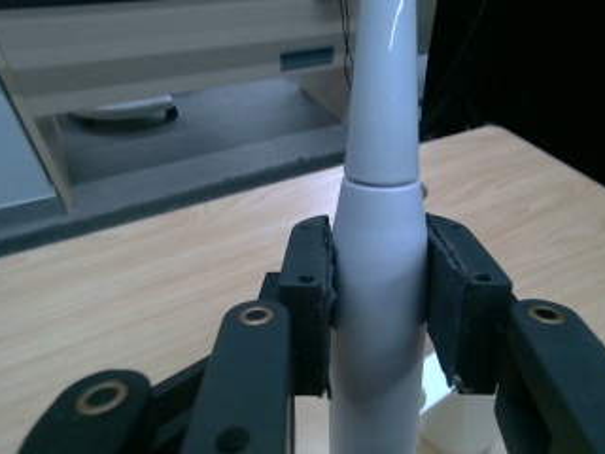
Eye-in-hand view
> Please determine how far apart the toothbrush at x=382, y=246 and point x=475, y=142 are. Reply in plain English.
distance from the toothbrush at x=382, y=246 to point x=475, y=142 is roughly 23.4 inches
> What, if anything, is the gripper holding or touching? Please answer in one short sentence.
The gripper is holding a pale, tapered object that resembles an electric toothbrush.
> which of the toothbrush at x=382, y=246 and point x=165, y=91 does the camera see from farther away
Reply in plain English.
Between the toothbrush at x=382, y=246 and point x=165, y=91, the object deeper in the scene is point x=165, y=91.
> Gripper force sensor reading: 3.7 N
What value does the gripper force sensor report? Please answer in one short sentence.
The gripper force sensor reports 3.7 N.
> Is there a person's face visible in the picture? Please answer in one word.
No
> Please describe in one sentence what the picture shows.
A black two-jawed gripper grasps a smooth, pale, tapered object resembling an electric toothbrush above a light wood-patterned surface.
